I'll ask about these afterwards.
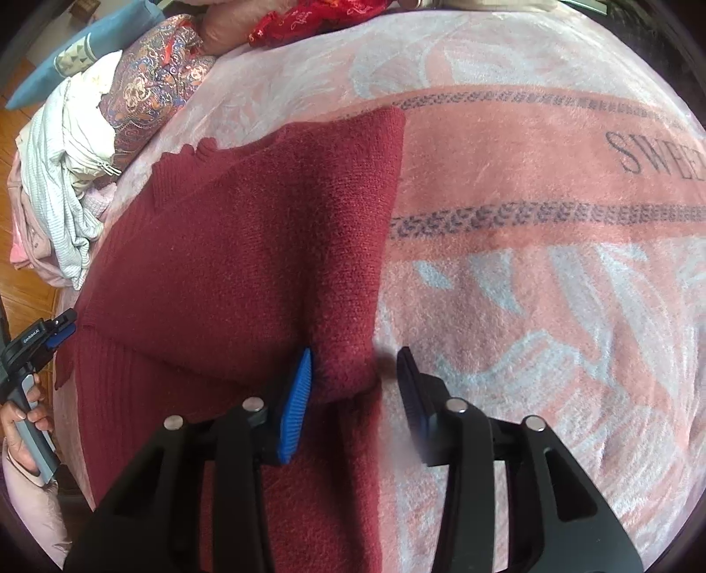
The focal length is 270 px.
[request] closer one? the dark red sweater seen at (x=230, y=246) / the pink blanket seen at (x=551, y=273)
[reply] The pink blanket sits closer.
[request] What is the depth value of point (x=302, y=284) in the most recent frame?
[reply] 13.2 centimetres or so.
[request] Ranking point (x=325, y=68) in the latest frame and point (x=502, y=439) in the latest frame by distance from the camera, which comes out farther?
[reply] I think point (x=325, y=68) in the latest frame.
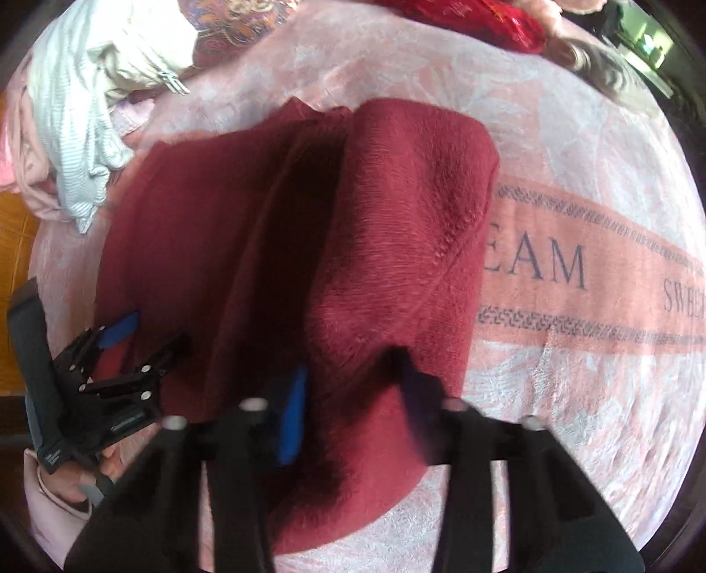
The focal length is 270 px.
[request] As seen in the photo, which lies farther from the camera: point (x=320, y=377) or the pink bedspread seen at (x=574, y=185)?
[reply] The pink bedspread seen at (x=574, y=185).
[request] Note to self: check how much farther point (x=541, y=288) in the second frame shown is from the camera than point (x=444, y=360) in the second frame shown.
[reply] Around 5.1 centimetres deeper.
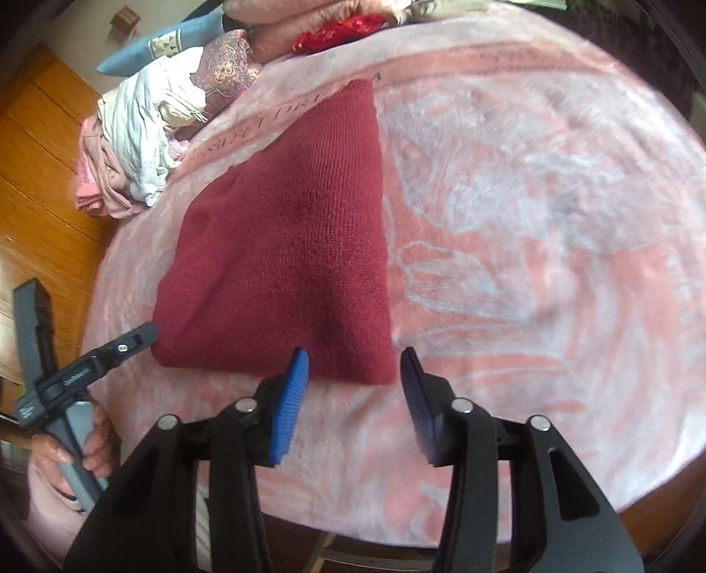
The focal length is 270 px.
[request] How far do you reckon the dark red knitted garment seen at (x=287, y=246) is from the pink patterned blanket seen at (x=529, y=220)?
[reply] My estimate is 19.2 centimetres.
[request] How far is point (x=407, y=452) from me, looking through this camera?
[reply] Somewhere near 15.6 centimetres.
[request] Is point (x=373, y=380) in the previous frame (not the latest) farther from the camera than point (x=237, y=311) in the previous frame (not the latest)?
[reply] Nope.
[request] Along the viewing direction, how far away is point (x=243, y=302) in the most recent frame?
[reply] I'd estimate 19.8 centimetres.
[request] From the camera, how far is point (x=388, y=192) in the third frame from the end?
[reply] It's about 13.6 centimetres away.
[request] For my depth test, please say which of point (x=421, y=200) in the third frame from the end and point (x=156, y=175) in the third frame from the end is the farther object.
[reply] Point (x=156, y=175) in the third frame from the end is further.
